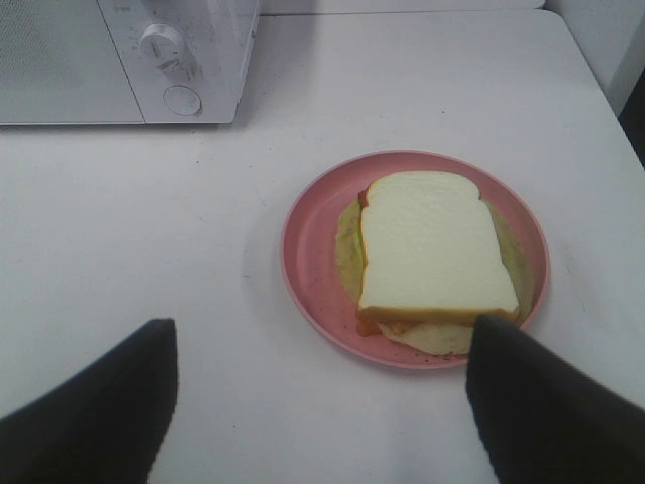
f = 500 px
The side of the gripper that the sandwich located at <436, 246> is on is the right.
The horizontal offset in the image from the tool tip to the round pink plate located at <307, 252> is 6 millimetres left.
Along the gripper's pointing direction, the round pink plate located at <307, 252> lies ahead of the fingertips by 288 millimetres.
